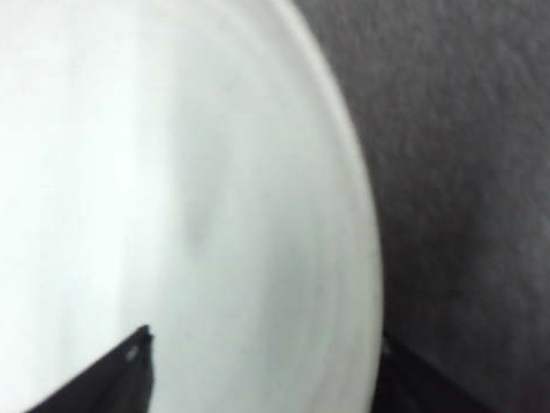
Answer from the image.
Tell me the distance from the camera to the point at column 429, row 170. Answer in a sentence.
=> The camera is separated from the point at column 429, row 170 by 12.0 cm.
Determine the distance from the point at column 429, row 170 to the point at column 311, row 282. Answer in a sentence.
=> A straight line from the point at column 429, row 170 to the point at column 311, row 282 would be 3.9 cm long.
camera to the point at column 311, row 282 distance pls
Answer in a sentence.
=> The camera sees the point at column 311, row 282 at a depth of 13.2 cm.
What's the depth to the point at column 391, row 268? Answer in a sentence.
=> Relative to the camera, the point at column 391, row 268 sits at a depth of 12.7 cm.
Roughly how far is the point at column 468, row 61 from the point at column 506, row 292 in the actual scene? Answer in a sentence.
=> Going straight from the point at column 468, row 61 to the point at column 506, row 292 covers 5.0 cm.
